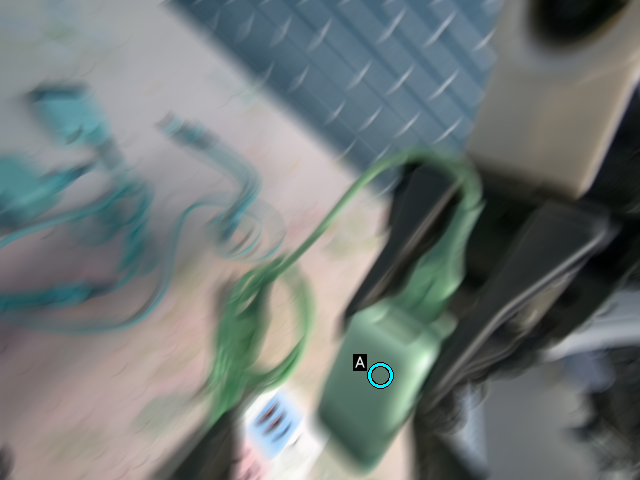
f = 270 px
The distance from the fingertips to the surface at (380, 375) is 0.031 metres.
